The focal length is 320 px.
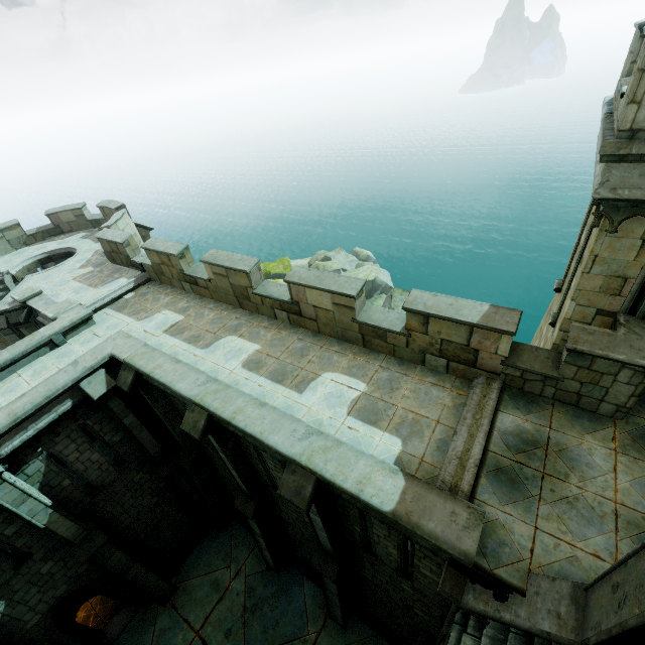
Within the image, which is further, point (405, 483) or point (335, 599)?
point (335, 599)

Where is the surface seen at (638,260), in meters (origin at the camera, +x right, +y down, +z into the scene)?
(5.49, -1.08, 5.61)

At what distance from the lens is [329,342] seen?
9609mm

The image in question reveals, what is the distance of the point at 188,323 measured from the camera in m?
11.5

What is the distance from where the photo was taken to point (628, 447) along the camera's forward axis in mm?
5828

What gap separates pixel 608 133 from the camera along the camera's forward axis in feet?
16.4

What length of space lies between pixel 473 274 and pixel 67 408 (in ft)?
176

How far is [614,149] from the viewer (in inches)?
184

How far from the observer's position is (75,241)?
19453 millimetres

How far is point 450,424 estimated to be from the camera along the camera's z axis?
6957 millimetres

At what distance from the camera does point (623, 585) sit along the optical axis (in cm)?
325

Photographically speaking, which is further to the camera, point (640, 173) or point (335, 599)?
point (335, 599)

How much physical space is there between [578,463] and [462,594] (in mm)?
3036

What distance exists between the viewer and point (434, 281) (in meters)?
50.2

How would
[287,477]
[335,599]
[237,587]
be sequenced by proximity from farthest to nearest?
[237,587] → [335,599] → [287,477]

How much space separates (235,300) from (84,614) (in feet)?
48.0

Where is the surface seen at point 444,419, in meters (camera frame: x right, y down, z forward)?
(2.68, 2.13, 7.07)

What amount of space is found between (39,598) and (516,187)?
8804cm

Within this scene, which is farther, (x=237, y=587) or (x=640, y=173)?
(x=237, y=587)

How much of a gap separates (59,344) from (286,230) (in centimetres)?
6860

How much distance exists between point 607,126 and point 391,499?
7149 mm

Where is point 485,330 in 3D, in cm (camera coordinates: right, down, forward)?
(338, 16, 670)

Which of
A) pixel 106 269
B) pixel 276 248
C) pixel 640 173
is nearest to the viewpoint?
pixel 640 173
